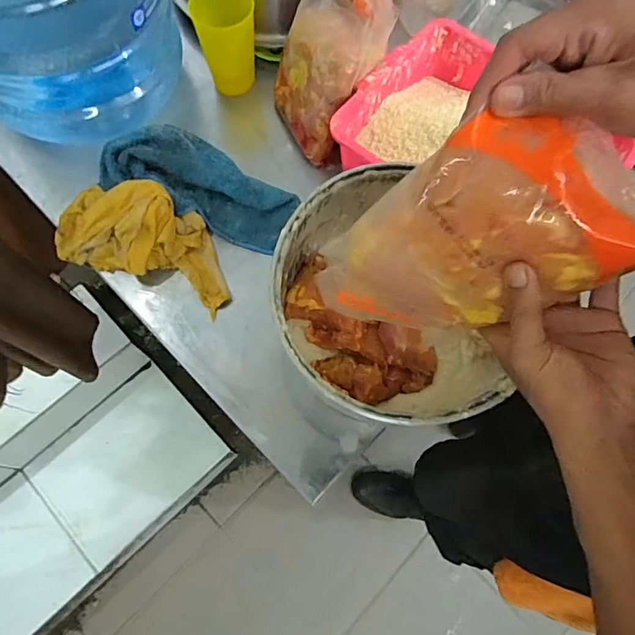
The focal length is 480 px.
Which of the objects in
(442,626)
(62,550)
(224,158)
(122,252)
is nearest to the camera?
(122,252)

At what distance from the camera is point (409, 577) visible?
1298 millimetres

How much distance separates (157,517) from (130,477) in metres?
0.12

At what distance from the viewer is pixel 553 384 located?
28.8cm

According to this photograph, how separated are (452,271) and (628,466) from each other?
0.16m

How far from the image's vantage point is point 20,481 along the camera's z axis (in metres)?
1.12

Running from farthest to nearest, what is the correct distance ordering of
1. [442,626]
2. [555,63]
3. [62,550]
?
[442,626]
[62,550]
[555,63]

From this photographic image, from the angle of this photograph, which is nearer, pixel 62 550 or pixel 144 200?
pixel 144 200

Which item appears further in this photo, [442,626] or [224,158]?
[442,626]

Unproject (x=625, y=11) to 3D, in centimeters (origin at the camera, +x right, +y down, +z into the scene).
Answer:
(15.0, -14.9, 23.3)

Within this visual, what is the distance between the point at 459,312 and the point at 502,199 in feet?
0.34

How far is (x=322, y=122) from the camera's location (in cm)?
57.9

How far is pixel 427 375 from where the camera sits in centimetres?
49.3

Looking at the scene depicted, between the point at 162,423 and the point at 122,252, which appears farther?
the point at 162,423

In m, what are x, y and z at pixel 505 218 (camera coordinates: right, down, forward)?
(0.106, -0.056, 0.271)

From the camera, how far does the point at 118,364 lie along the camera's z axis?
46.44 inches

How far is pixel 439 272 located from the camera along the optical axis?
12.52 inches

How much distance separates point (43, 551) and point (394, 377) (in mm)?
1050

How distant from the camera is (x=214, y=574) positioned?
1.25 m

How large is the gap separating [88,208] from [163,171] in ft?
0.32

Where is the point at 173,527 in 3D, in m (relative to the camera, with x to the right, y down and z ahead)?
(-0.371, 0.539, 1.231)

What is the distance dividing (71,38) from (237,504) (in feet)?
3.67

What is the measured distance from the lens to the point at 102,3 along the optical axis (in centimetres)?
52.7
